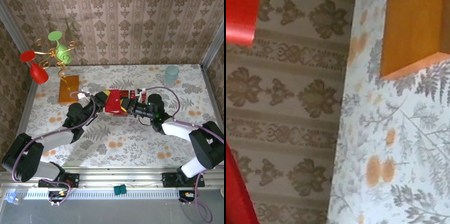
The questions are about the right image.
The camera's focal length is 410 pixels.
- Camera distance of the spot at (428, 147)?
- 0.414 m
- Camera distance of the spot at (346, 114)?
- 0.640 m
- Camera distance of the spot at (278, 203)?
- 0.696 m
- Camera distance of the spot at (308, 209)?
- 0.713 m
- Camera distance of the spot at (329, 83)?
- 0.742 m
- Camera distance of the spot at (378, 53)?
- 0.562 m
